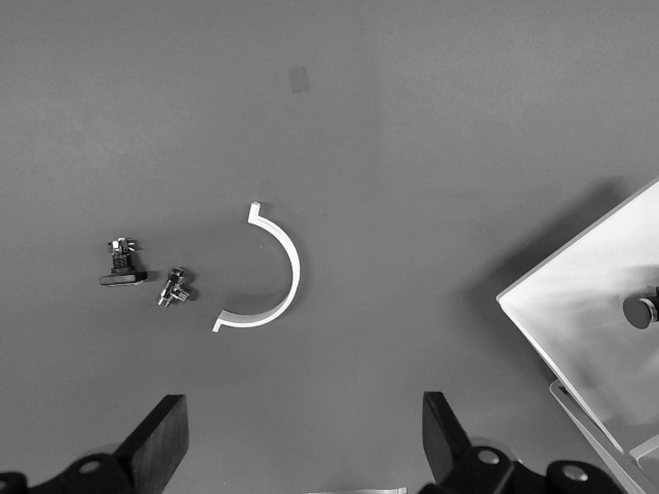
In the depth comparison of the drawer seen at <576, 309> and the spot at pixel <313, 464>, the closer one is the drawer seen at <576, 309>.
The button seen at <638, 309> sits 52.2 cm from the camera.
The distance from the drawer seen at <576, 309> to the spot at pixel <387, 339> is 26.3 cm.
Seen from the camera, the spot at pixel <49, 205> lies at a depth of 54.7 cm.
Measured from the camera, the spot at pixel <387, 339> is 58.7 cm away.
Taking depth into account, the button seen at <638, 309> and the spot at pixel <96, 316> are 75.8 cm apart.
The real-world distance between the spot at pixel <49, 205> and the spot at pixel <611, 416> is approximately 80.1 cm.
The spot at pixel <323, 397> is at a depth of 61.4 cm.
